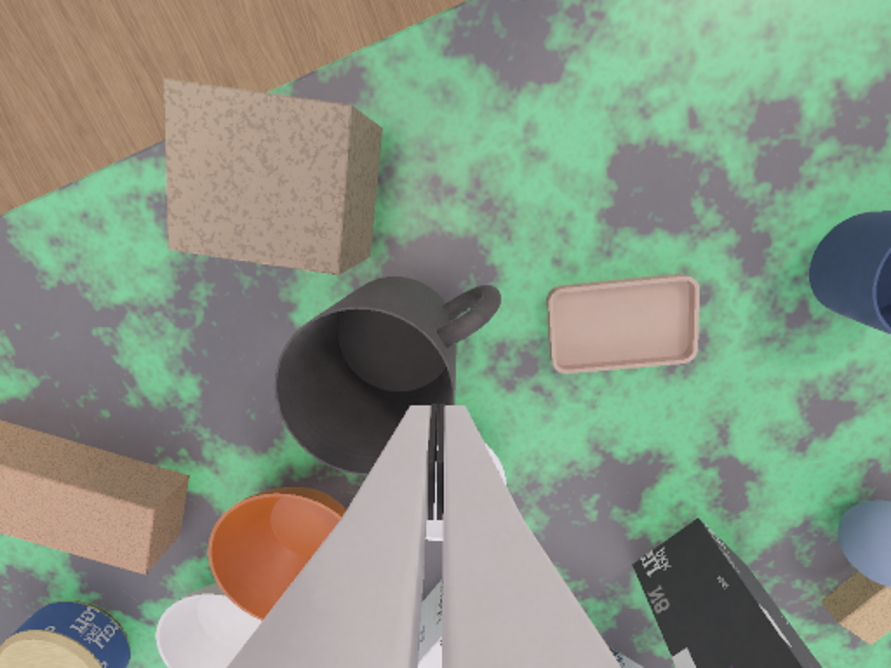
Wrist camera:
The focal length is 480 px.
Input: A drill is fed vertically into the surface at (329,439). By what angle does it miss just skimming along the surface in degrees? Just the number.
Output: 1
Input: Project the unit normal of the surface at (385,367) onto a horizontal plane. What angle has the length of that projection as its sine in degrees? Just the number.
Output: 0
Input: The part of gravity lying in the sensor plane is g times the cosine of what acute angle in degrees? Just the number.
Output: 73
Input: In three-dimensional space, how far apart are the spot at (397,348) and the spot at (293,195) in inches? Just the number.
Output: 5
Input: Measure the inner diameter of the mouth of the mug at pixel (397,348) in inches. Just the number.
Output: 3
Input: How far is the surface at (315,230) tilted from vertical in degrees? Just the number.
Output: 90
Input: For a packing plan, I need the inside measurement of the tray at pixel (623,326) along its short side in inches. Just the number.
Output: 2
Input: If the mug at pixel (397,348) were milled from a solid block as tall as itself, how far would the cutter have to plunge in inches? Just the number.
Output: 4
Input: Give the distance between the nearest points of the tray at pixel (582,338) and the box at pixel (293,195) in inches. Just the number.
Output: 4
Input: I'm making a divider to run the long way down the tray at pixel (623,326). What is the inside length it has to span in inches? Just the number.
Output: 3
